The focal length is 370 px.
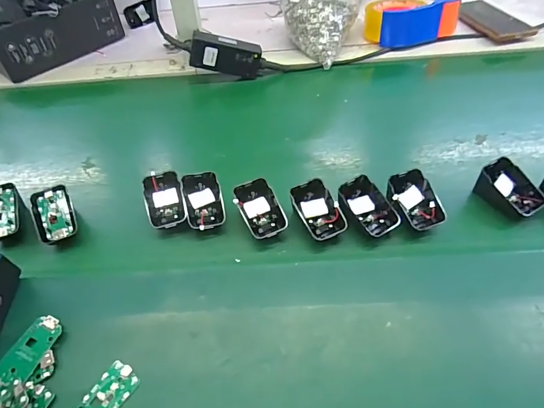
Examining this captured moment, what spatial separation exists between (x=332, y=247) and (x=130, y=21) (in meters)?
0.690

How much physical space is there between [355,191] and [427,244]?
3.88 inches

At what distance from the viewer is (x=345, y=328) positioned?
350 millimetres

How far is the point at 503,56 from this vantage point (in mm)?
679

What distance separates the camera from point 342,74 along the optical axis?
719 mm

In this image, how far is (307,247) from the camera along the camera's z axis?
0.430 meters

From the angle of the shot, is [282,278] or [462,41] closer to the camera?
[282,278]

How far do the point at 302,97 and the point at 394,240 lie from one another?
14.85 inches

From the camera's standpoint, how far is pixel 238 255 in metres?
0.420

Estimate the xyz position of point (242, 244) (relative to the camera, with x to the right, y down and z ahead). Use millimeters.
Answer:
(-35, 47, 434)

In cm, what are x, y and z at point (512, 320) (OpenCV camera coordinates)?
(22.5, 10.9, 35.9)

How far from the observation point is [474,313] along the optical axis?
366 millimetres

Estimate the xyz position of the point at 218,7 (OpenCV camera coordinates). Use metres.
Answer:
(-0.127, -0.464, 0.875)

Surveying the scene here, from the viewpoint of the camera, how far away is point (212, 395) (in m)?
0.324

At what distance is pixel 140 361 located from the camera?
337 millimetres

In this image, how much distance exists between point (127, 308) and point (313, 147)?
48.2 cm

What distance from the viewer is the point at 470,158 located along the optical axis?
505mm

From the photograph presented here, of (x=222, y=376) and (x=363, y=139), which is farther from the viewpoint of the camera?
(x=363, y=139)

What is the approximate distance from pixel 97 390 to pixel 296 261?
0.221 m

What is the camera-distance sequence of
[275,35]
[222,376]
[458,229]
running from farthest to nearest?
[275,35] > [458,229] > [222,376]

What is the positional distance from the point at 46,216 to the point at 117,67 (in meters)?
0.375

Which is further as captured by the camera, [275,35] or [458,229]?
[275,35]

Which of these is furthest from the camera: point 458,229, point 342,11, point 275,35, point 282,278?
point 275,35
